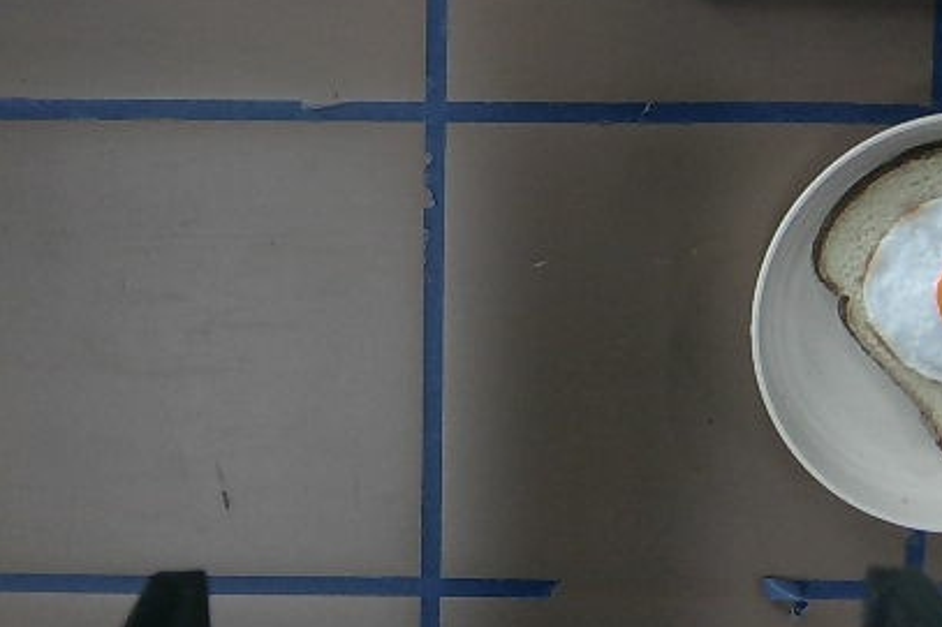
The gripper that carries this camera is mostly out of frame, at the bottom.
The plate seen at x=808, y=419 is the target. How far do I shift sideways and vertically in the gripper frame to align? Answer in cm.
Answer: 16.0 to the right, then 8.2 down
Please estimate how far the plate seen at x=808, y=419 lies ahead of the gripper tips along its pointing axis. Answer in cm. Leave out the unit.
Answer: 34.9
